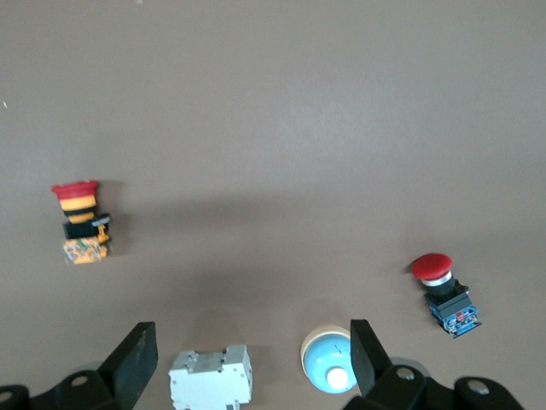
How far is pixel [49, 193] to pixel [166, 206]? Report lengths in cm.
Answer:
12.0 cm
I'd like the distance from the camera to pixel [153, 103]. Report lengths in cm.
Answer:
32.4 cm
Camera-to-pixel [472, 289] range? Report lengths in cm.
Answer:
34.8 cm
